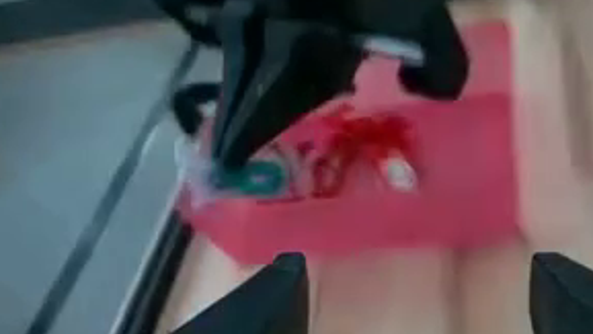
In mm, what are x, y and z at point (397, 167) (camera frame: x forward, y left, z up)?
(519, -80, 0)

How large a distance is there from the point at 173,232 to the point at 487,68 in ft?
0.98

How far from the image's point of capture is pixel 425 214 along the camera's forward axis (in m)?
0.44

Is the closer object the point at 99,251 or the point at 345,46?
the point at 345,46

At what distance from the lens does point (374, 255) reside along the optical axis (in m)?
0.49

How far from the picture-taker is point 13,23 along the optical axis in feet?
11.90

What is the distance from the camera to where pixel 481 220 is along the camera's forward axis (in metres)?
0.44

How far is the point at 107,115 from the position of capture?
2.58m

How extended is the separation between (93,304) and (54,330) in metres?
0.12

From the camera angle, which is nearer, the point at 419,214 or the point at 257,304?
the point at 257,304

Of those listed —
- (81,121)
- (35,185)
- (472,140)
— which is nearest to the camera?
(472,140)

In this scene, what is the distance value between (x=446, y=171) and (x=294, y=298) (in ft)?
1.48

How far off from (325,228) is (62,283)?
1.68 metres

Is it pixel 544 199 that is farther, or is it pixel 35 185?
pixel 35 185

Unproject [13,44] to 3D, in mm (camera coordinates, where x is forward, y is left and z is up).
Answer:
(3424, 1388, 610)

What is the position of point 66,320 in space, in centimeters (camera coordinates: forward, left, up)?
(185.6, 61.2, -41.5)

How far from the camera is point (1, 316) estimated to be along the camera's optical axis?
6.474 feet

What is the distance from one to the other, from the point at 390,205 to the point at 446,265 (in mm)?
61

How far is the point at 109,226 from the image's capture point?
2.09 metres

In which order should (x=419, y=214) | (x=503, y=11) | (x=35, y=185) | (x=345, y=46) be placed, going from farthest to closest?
(x=35, y=185) > (x=503, y=11) > (x=419, y=214) > (x=345, y=46)

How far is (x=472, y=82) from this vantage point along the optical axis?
56.8 centimetres

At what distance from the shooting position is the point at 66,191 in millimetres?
2313

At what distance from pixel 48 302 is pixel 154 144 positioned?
63.7cm
